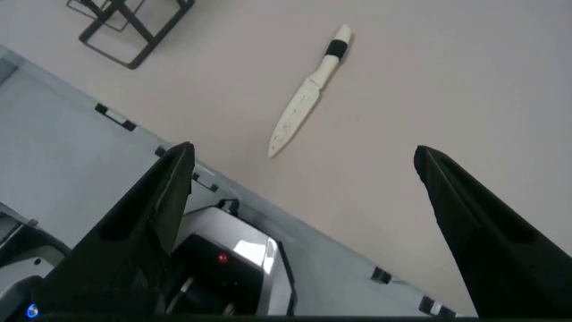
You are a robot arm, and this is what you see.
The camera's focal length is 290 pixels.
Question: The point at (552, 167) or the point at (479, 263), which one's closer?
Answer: point at (479, 263)

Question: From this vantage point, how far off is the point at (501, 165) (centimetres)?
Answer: 30.6

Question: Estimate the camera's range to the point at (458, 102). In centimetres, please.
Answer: 33.4

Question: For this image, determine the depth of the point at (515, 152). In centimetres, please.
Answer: 30.8

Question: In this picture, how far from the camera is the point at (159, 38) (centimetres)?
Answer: 42.0

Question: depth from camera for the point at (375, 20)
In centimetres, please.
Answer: 38.8

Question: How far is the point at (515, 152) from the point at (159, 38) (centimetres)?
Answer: 47.1

